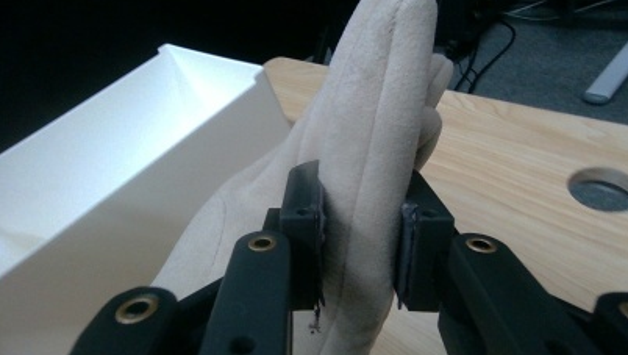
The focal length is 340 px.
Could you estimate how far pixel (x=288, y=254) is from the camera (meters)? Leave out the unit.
0.068
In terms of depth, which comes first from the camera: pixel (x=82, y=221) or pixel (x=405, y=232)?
pixel (x=405, y=232)
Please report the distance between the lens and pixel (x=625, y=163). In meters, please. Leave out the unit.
0.292
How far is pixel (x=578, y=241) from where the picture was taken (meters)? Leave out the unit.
0.260
